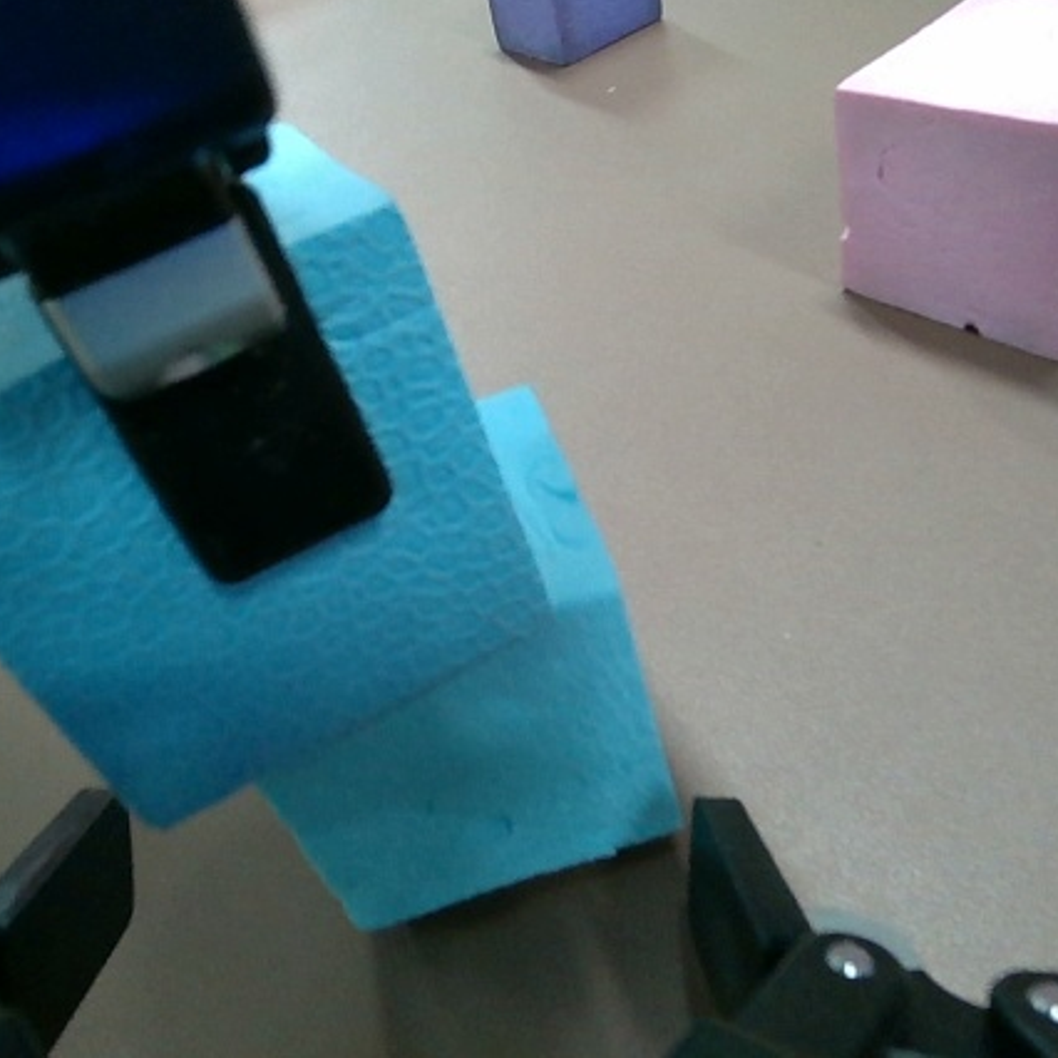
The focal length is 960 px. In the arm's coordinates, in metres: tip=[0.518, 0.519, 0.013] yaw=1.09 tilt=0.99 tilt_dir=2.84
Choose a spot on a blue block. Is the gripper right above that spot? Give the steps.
Blue block: at (192, 684)
Where the gripper would land: (459, 877)
Error right in the picture ≈ -0.008 m
Error up in the picture ≈ -0.015 m (measured in the arm's xy plane; from this camera angle, the point appears above the landing spot)
Picture right, in the arm's axes = (cos(yaw), sin(yaw)) = (cos(1.09), sin(1.09)) = (0.462, 0.887)
Picture up, in the arm's axes = (-sin(yaw), cos(yaw)) = (-0.887, 0.462)
Move = error right * picture right + error up * picture up = -0.008 * (0.462, 0.887) + (-0.015) * (-0.887, 0.462) = (0.010, -0.014) m
Target = tip + move = (0.518, 0.519) + (0.010, -0.014) = (0.528, 0.505) m
Length of the move = sqrt(0.010^2 + (-0.014)^2) = 0.017 m
Lined up (within 0.02 m)? 0.017 < 0.02, so yes
